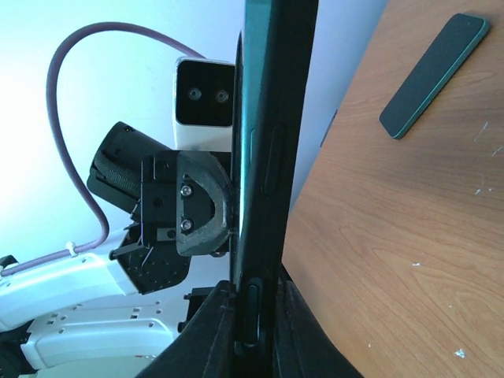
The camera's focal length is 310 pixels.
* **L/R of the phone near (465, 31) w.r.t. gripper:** right
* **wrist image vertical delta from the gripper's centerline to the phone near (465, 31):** up by 7 centimetres
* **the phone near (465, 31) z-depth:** 33 centimetres
